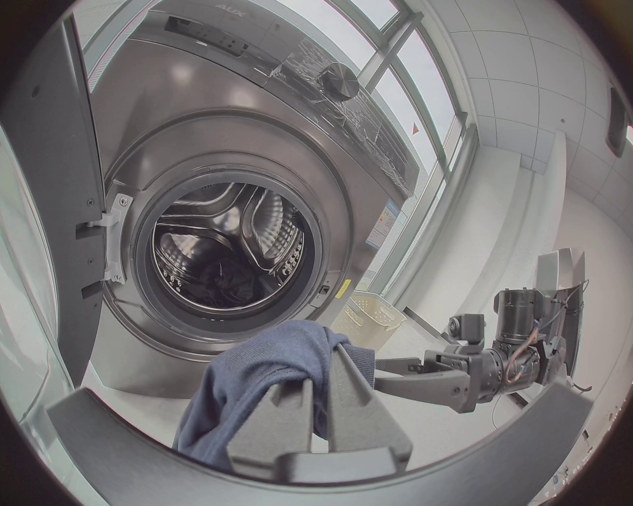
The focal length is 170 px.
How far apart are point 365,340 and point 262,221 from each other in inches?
24.24

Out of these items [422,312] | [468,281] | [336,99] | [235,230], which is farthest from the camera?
[422,312]

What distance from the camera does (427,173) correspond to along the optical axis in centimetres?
177.0

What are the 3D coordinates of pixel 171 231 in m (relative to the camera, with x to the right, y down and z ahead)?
(-0.421, -0.060, 0.405)

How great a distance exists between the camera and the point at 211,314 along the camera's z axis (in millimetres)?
323

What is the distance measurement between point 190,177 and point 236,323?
29.8 centimetres

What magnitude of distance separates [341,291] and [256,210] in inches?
13.50

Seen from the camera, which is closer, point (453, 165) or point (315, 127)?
point (315, 127)

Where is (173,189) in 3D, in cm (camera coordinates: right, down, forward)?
(-17.1, -7.5, 16.1)

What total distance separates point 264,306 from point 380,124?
1.460ft

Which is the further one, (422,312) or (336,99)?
(422,312)

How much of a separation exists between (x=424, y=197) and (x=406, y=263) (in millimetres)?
838

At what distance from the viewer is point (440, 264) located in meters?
1.922

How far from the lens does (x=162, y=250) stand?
0.404 m

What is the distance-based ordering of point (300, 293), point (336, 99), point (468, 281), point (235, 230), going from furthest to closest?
point (468, 281)
point (235, 230)
point (300, 293)
point (336, 99)

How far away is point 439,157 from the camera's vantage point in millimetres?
1746

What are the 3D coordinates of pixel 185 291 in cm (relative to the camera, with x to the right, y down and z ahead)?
(-34.3, 10.2, 37.5)

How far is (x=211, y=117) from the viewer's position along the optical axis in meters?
0.148

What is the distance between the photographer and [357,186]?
29.0 cm

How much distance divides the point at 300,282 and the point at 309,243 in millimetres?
92

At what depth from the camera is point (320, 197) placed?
0.274 m

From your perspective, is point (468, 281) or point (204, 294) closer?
point (204, 294)

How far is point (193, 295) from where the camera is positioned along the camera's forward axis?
1.227ft
